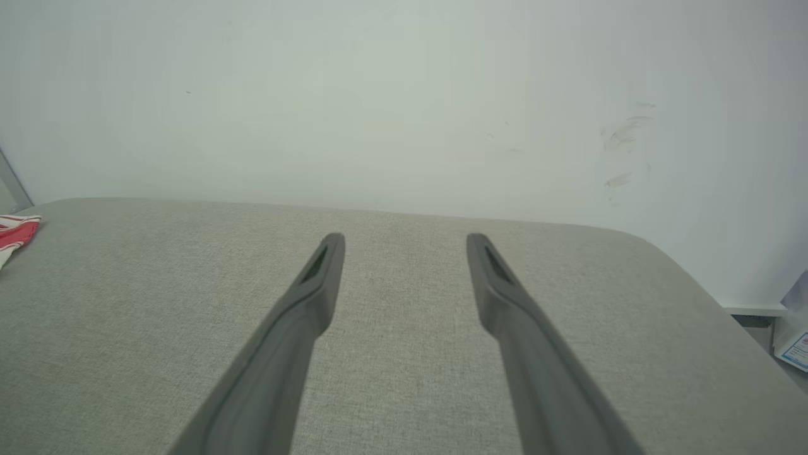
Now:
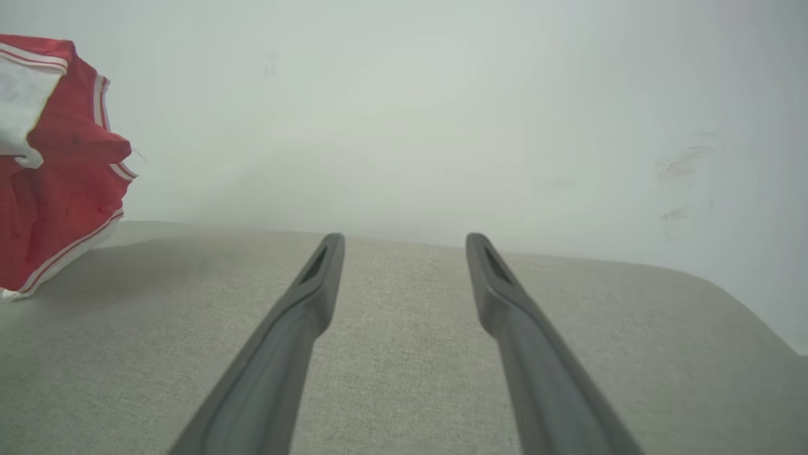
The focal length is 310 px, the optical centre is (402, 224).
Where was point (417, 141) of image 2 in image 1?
[377, 107]
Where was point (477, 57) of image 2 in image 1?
[434, 23]
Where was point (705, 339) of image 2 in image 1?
[629, 283]
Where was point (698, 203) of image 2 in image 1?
[637, 169]
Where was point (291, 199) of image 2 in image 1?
[252, 167]
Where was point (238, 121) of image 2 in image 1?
[191, 85]
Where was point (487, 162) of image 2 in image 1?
[445, 130]
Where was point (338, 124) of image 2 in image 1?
[296, 90]
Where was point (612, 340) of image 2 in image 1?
[547, 285]
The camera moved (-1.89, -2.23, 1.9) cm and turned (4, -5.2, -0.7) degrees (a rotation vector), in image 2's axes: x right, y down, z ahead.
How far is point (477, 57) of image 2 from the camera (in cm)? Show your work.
Match in image 1: (434, 23)
Lens distortion: small
Without the rotation = (434, 23) rotated by (-4, 5.2, 0.7) degrees = (463, 51)
Disparity in x = 463 - 477 = -14 px
Pixels from centre = 463 - 402 = 61 px
Depth = (focal length * move right - pixels from centre * move ahead) / disparity = (310 * (-1.89) - 61 * 1.9) / (-14) = (-585.9 - 115.9) / (-14) = -701.8 / (-14) = 50.1 cm
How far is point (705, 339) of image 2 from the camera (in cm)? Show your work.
Match in image 1: (629, 283)
Lens distortion: too large to triangulate
Depth by eye: about 30.6 cm
